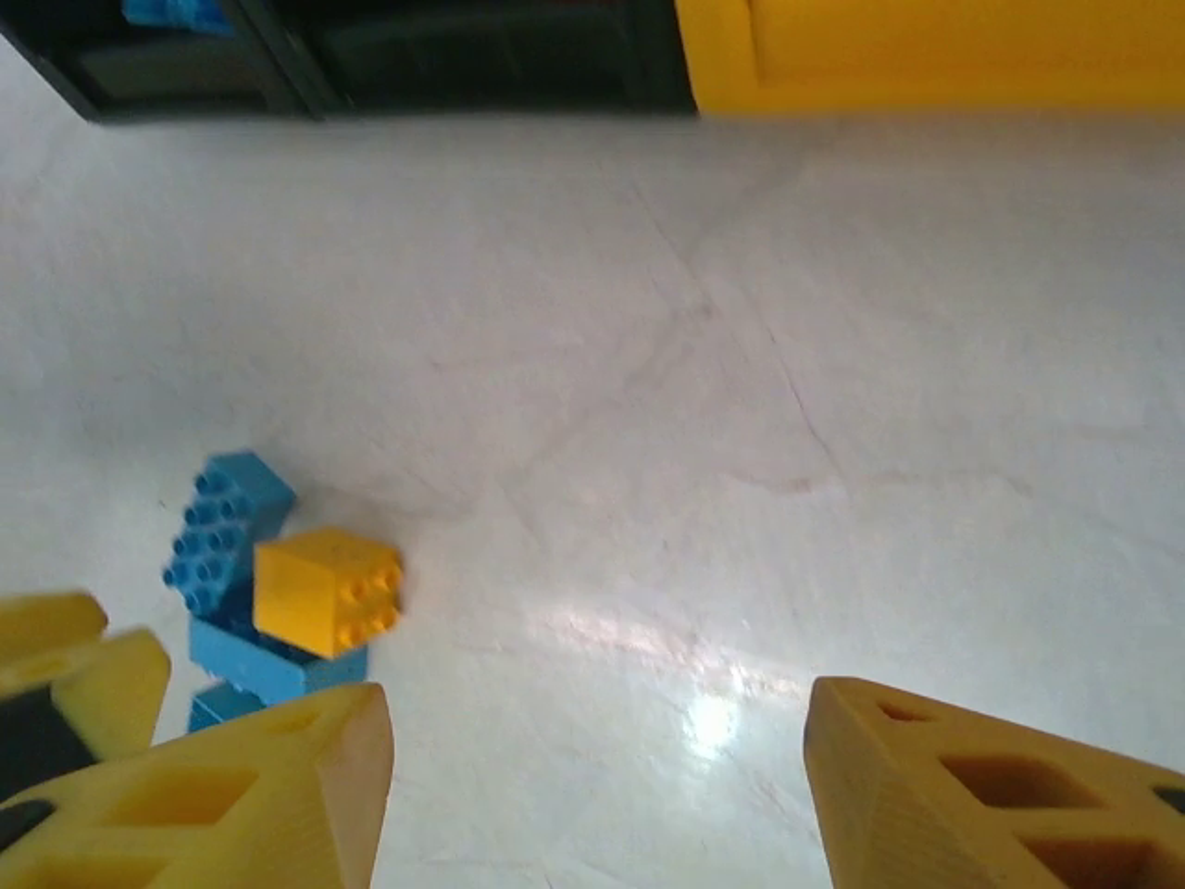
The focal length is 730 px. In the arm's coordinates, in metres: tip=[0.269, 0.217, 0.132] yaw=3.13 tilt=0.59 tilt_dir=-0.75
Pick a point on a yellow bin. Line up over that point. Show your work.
Yellow bin: pixel (763, 56)
Where the gripper would land: (788, 541)
Gap right in the image: about 0.004 m
Gap up in the image: about 0.110 m
Image right, in the arm's axes = (cos(yaw), sin(yaw)) = (cos(3.13), sin(3.13)) = (-1.000, 0.012)
Image up, in the arm's axes = (-sin(yaw), cos(yaw)) = (-0.012, -1.000)
Move = gap right * image right + gap up * image up = 0.004 * (-1.000, 0.012) + 0.110 * (-0.012, -1.000) = (-0.005, -0.110) m
Target = tip + move = (0.269, 0.217) + (-0.005, -0.110) = (0.264, 0.107) m
Length of the move = sqrt((-0.005)^2 + (-0.110)^2) = 0.110 m
Lined up before moving (within 0.02 m)? 0.110 >= 0.02, so no
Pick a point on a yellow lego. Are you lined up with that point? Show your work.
Yellow lego: pixel (326, 584)
Where the gripper would land: (788, 541)
Gap right in the image: about -0.145 m
Gap up in the image: about -0.021 m
Image right, in the arm's axes = (cos(yaw), sin(yaw)) = (cos(3.13), sin(3.13)) = (-1.000, 0.012)
Image up, in the arm's axes = (-sin(yaw), cos(yaw)) = (-0.012, -1.000)
Move = gap right * image right + gap up * image up = -0.145 * (-1.000, 0.012) + (-0.021) * (-0.012, -1.000) = (0.145, 0.019) m
Target = tip + move = (0.269, 0.217) + (0.145, 0.019) = (0.414, 0.236) m
Length of the move = sqrt(0.145^2 + 0.019^2) = 0.146 m
Lined up (within 0.02 m)? 0.146 >= 0.02, so no
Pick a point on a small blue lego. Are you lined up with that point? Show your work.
Small blue lego: pixel (241, 508)
Where the gripper would land: (788, 541)
Gap right in the image: about -0.198 m
Gap up in the image: about 0.000 m
Image right, in the arm's axes = (cos(yaw), sin(yaw)) = (cos(3.13), sin(3.13)) = (-1.000, 0.012)
Image up, in the arm's axes = (-sin(yaw), cos(yaw)) = (-0.012, -1.000)
Move = gap right * image right + gap up * image up = -0.198 * (-1.000, 0.012) + 0.000 * (-0.012, -1.000) = (0.198, -0.002) m
Target = tip + move = (0.269, 0.217) + (0.198, -0.002) = (0.467, 0.215) m
Length of the move = sqrt(0.198^2 + (-0.002)^2) = 0.198 m
Lined up (within 0.02 m)? 0.198 >= 0.02, so no
